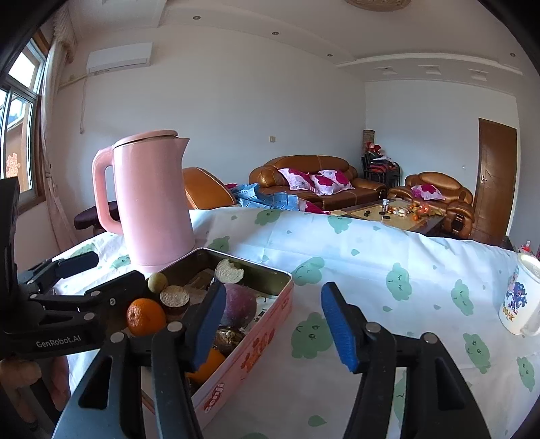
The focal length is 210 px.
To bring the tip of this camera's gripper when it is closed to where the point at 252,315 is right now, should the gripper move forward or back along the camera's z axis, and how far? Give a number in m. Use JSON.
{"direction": "forward", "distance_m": 0.066}

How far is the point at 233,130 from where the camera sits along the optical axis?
2.419 metres

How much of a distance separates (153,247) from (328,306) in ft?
0.977

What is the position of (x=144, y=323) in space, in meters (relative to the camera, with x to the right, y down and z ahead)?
(-0.128, 0.091, 0.164)

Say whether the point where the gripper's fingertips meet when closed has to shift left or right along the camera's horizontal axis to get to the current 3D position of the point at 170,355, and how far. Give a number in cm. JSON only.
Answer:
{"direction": "left", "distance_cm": 3.9}

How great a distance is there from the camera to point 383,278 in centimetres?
28.1

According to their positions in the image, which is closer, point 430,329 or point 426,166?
point 430,329

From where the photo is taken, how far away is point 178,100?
1898 mm

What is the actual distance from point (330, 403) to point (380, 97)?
5.001 meters

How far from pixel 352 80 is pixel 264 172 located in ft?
10.413

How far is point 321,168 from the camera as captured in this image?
3003 millimetres

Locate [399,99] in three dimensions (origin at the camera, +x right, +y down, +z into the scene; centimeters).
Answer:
(261.3, -275.2, 300.7)

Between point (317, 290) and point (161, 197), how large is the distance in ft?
0.898

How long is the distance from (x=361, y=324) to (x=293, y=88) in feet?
11.445

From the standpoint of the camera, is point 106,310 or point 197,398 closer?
point 197,398

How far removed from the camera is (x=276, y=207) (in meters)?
1.506

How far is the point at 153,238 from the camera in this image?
0.977ft

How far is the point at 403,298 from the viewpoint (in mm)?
238

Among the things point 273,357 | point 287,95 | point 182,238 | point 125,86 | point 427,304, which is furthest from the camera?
point 287,95

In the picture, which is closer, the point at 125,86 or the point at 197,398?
the point at 197,398

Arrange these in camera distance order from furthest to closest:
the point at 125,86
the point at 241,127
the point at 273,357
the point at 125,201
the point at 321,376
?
the point at 241,127, the point at 125,86, the point at 125,201, the point at 273,357, the point at 321,376

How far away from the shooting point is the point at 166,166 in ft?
0.931

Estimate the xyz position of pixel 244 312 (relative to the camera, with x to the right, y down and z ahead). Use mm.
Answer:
(-27, 78, 190)

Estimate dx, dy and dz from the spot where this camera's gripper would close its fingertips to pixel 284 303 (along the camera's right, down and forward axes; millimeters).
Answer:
(12, 39, 83)

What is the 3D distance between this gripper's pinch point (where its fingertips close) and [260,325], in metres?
0.057

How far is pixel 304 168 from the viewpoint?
282.2 cm

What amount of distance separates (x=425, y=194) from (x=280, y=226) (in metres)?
3.235
